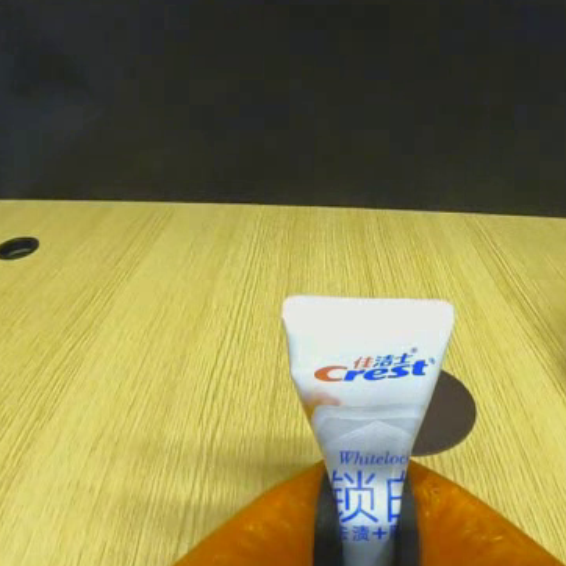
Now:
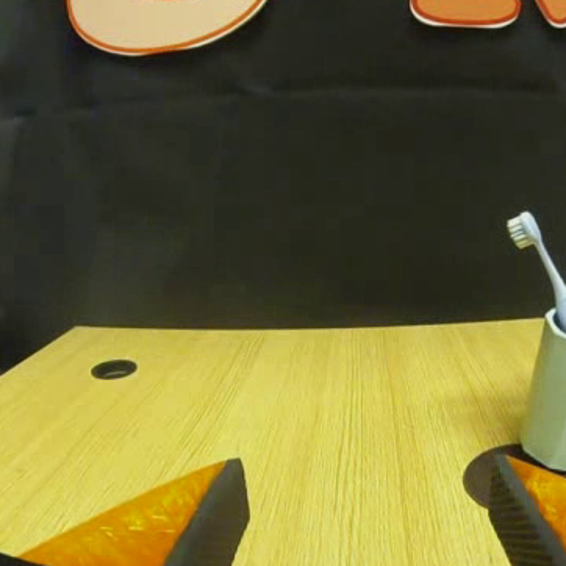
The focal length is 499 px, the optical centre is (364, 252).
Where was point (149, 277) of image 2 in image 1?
[58, 155]
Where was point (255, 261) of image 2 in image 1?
[163, 139]
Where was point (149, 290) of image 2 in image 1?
[58, 168]
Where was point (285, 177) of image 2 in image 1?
[198, 51]
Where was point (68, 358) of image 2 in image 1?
out of view
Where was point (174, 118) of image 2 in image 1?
out of view
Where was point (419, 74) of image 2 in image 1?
out of view
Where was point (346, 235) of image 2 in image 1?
[258, 114]
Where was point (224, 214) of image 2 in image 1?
[133, 90]
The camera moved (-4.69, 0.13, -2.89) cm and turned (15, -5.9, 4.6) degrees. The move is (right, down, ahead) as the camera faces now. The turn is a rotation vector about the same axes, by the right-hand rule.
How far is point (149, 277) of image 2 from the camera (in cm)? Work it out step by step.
Same point in image 1: (58, 155)
Lens distortion: too large to triangulate
Depth ~ 59.4 cm
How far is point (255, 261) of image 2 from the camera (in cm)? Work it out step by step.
Same point in image 1: (163, 139)
Lens distortion: too large to triangulate
Depth ~ 58.7 cm
